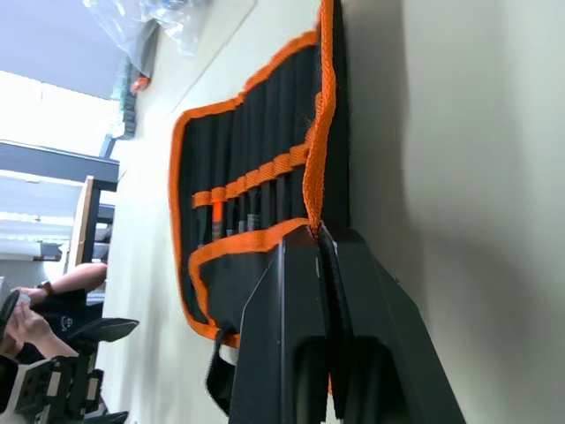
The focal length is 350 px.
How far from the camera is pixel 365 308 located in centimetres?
6.3

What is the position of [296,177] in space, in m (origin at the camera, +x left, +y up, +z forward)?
(-0.006, 0.014, 0.147)

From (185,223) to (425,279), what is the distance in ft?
0.578

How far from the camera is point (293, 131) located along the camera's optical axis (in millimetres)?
159

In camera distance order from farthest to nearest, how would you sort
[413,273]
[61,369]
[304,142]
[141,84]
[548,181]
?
1. [141,84]
2. [61,369]
3. [304,142]
4. [413,273]
5. [548,181]

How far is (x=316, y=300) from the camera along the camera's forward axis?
0.208 ft

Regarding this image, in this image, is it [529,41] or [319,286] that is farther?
[529,41]

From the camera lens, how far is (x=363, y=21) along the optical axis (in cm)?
14.8

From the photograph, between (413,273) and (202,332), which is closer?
(413,273)

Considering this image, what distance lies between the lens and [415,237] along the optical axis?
114 millimetres

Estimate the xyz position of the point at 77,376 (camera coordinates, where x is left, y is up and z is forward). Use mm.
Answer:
(182, -148, 302)

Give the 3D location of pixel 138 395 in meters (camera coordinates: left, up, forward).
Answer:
(0.168, -0.215, 0.395)

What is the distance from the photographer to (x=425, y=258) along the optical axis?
0.110 meters

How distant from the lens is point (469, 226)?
3.92 inches

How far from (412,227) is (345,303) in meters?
0.061

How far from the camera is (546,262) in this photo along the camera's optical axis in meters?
0.084

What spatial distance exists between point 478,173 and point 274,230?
0.083 m

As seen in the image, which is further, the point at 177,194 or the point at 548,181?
the point at 177,194

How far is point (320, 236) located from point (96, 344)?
0.323 m

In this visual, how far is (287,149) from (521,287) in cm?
10.3

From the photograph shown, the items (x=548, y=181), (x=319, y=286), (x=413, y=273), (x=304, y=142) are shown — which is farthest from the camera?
(x=304, y=142)

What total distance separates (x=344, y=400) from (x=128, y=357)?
475mm

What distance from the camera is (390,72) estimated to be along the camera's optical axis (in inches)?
5.21
